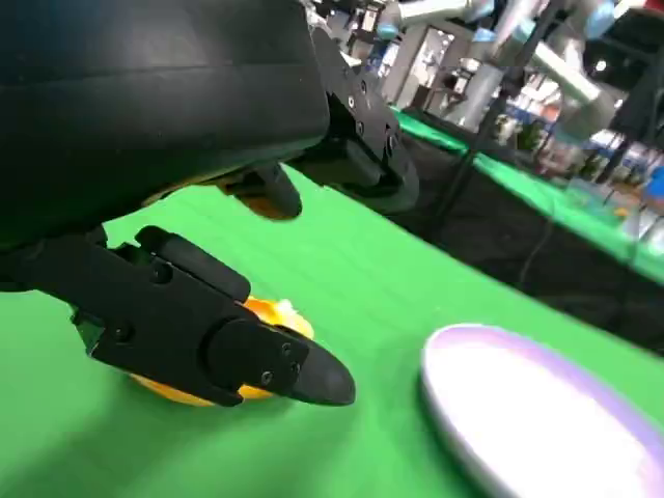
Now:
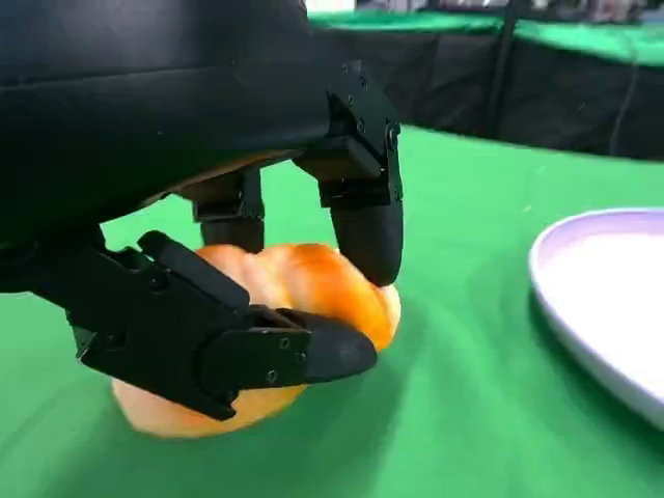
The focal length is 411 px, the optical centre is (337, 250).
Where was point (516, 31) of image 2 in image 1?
[475, 160]
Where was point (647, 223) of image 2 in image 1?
[513, 345]
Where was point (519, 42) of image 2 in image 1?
[474, 169]
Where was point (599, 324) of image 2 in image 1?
[458, 404]
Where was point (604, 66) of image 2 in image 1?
[530, 213]
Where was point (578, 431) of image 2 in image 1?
[421, 468]
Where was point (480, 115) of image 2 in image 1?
[427, 215]
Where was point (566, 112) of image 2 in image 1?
[494, 237]
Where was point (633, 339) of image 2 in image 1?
[476, 421]
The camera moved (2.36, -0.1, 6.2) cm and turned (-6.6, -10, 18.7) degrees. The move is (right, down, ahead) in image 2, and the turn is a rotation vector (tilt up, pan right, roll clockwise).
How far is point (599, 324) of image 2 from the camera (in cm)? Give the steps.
Match in image 1: (458, 404)
Lens distortion: small
Corrected for the turn = (458, 404) rotated by (6.6, 10, -18.7) degrees = (573, 302)
Shift in x = 573 - 599 = -26 px
Pixels from centre = 573 - 337 = 236 px
Depth = (focal length * move right - pixels from centre * move ahead) / shift = (411 * 2.36 - 236 * 6.2) / (-26) = (969.96 - 1463.2) / (-26) = -493.24 / (-26) = 19.0 cm
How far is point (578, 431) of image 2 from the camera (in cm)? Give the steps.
Match in image 1: (421, 468)
Lens distortion: small
Corrected for the turn = (421, 468) rotated by (6.6, 10, -18.7) degrees = (553, 373)
Shift in y = 373 - 431 = -58 px
Pixels from centre = 373 - 250 = 123 px
Depth = (focal length * move down - pixels from centre * move ahead) / shift = (411 * (-0.1) - 123 * 6.2) / (-58) = (-41.1 - 762.6) / (-58) = -803.7 / (-58) = 13.9 cm
